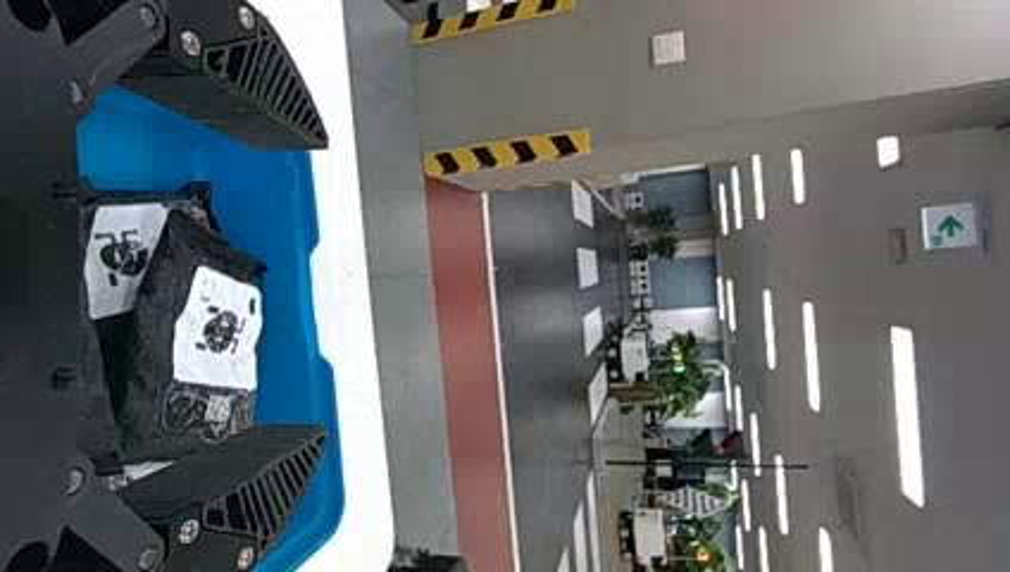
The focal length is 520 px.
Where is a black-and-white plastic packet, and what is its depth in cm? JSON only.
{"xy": [198, 315], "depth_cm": 28.3}
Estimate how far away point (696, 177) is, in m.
11.336
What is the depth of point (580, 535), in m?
5.492
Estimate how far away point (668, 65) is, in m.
2.161
